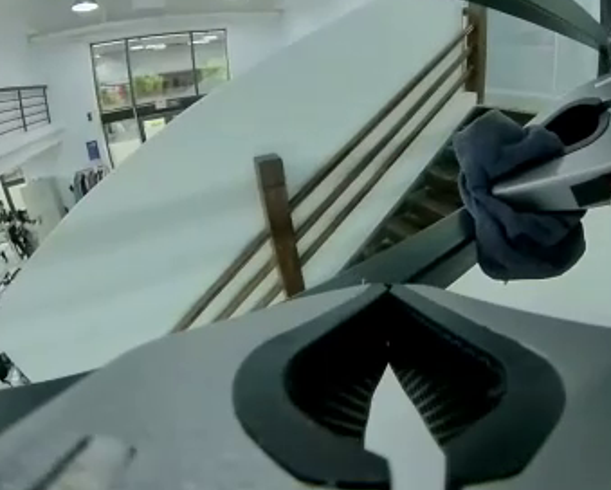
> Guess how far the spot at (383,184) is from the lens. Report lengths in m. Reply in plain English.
It's about 1.9 m away.
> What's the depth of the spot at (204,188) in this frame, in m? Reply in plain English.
It's about 1.5 m away.
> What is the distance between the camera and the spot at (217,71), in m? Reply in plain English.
Somewhere near 6.2 m.
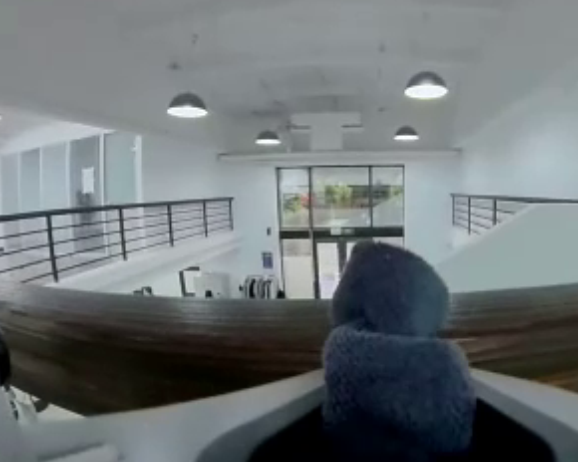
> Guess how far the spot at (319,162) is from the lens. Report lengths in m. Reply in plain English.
It's about 7.7 m away.
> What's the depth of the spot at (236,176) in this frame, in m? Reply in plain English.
It's about 8.2 m away.
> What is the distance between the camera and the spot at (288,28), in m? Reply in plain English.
Somewhere near 3.9 m.
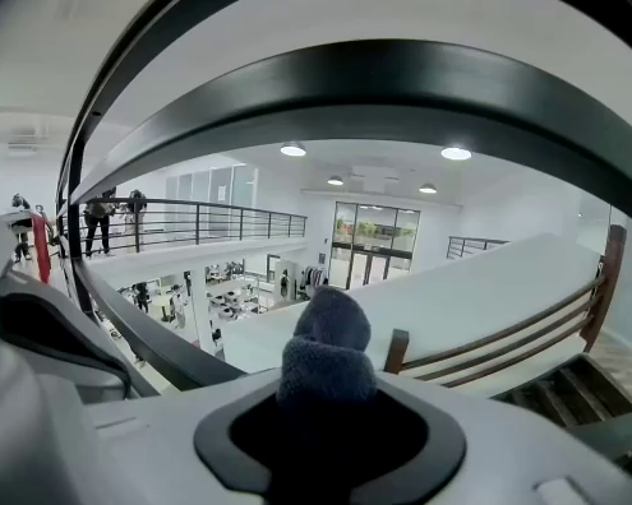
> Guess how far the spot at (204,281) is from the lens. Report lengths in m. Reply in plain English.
It's about 3.8 m away.
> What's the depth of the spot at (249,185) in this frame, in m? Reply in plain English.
It's about 5.5 m away.
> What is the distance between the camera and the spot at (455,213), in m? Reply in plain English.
Somewhere near 6.1 m.
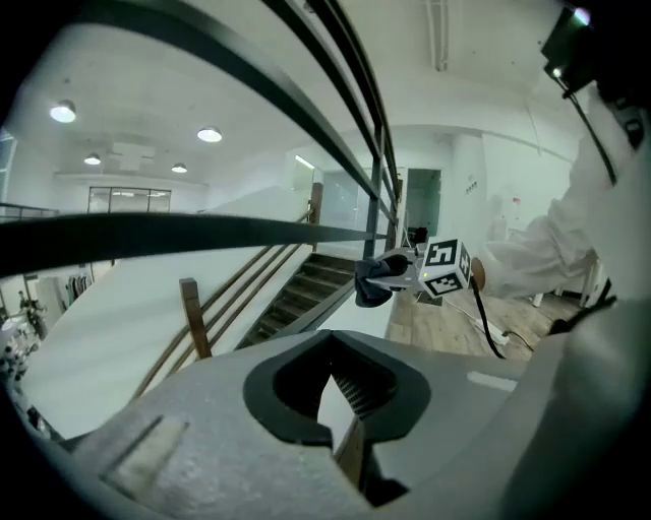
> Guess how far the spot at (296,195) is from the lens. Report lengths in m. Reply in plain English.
It's about 2.2 m away.
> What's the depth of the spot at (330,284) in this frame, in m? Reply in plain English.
It's about 2.1 m away.
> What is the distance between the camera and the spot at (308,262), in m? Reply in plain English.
Somewhere near 2.5 m.
